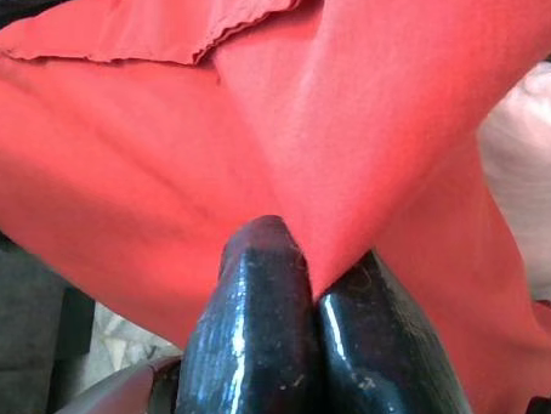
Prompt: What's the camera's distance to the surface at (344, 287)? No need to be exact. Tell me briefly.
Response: The surface at (344, 287) sits 62 mm from the camera.

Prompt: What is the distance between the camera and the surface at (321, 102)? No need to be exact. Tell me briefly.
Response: The distance between the lens and the surface at (321, 102) is 73 mm.

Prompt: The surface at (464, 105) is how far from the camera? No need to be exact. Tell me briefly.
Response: The surface at (464, 105) lies at roughly 67 mm from the camera.

